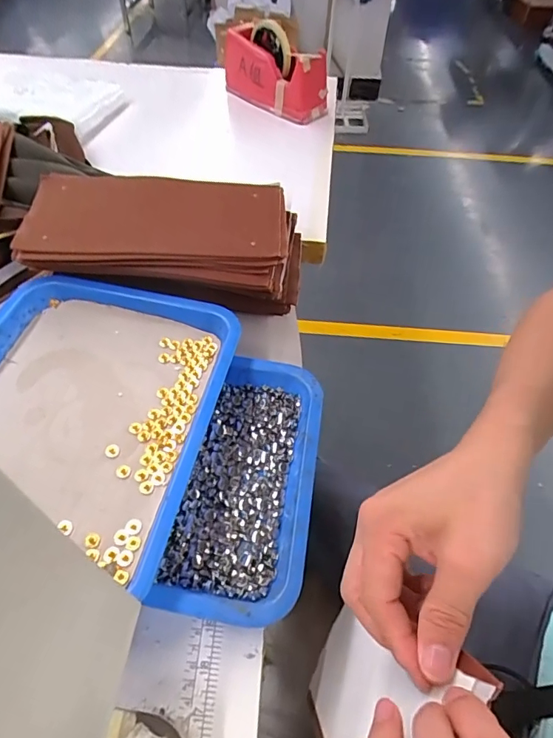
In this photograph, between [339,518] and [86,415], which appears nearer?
[86,415]

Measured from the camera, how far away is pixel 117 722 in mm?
268

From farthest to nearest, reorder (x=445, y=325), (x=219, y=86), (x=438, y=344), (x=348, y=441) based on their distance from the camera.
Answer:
(x=445, y=325), (x=348, y=441), (x=438, y=344), (x=219, y=86)

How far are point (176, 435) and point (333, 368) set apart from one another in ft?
3.673

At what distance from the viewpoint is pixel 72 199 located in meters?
0.470

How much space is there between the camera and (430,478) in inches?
10.45

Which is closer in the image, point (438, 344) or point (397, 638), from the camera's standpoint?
point (397, 638)

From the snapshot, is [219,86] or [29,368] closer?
[29,368]

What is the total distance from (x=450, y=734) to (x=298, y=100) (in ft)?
2.585

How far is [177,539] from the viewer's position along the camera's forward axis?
356 mm

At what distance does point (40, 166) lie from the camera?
55.9cm

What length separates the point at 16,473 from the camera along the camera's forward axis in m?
0.353

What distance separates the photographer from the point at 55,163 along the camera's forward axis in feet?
1.867

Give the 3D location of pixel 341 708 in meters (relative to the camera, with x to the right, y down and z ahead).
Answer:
(0.046, 0.236, 0.319)

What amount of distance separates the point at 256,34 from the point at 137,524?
77.3cm

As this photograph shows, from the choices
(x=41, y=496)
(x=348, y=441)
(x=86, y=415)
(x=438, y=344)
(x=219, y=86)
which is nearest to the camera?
(x=41, y=496)

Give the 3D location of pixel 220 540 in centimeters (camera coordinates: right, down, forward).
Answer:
(-4.4, 13.5, 36.0)

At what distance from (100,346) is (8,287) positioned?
0.528ft

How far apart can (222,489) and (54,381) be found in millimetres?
178

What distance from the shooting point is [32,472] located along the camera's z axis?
356 mm

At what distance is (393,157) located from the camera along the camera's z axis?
77.14 inches

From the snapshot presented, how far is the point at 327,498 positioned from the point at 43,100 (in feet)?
2.353

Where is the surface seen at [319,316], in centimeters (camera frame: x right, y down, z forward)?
(21.7, -26.2, 230.0)
